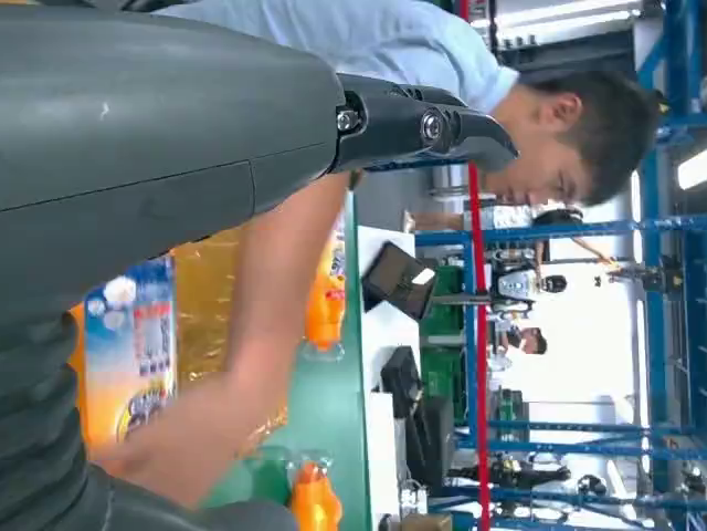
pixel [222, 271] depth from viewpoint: 53.2 cm
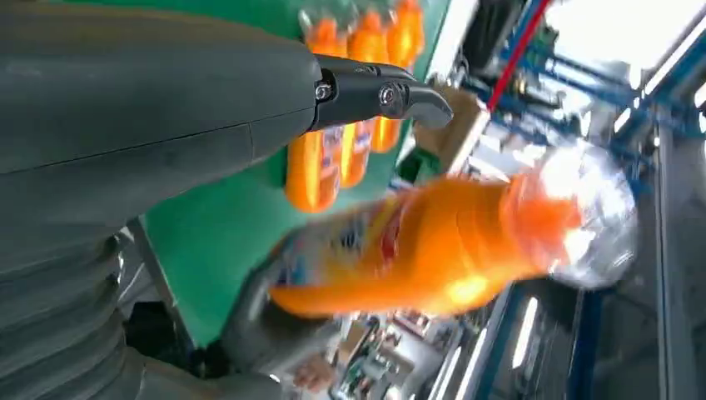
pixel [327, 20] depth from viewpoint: 42.4 cm
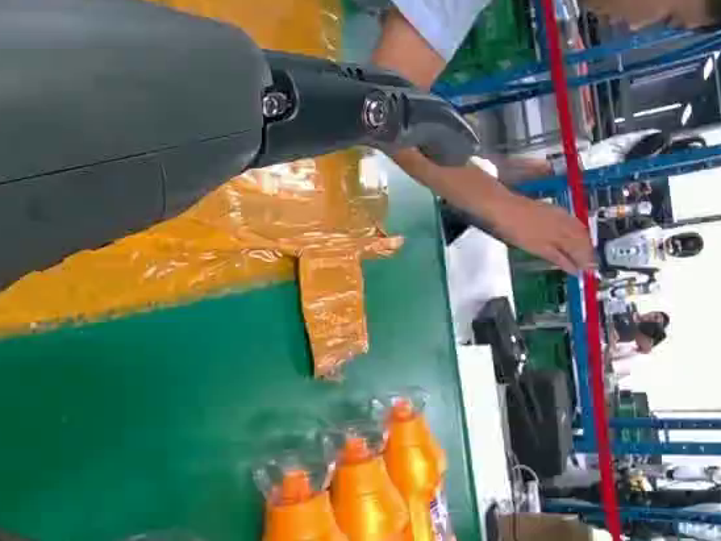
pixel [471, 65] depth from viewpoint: 261.5 cm
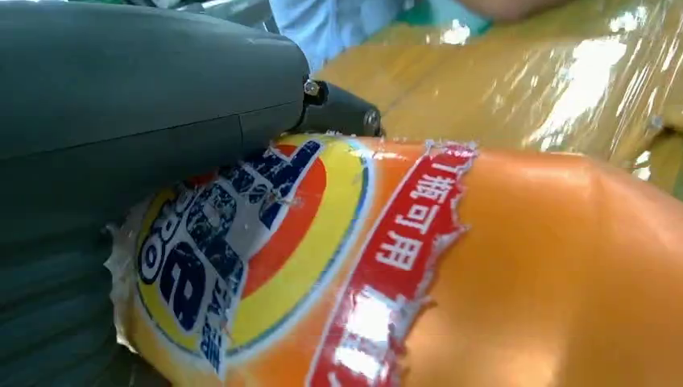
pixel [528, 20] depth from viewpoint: 31.1 cm
